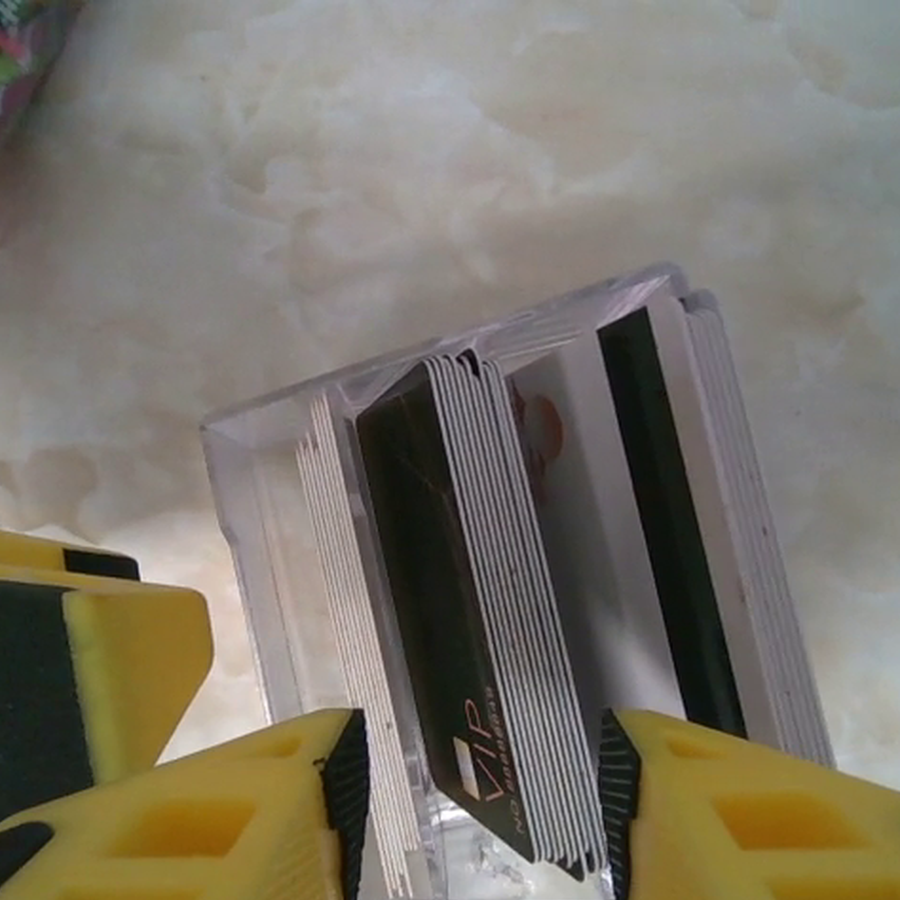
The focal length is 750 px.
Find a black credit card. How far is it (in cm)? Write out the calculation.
Pixel: (428, 564)
Edges: (389, 394), (488, 829)
Size in pixels = √((488 − 389)² + (829 − 394)²) = 446 px
Physical size ≈ 8.2 cm
Distance = focal length × physical size ÷ size in pixels = 750 × 8.2 ÷ 446 = 13.8 cm
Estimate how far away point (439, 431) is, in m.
0.124
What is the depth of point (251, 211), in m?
0.204
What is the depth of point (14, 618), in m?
0.099
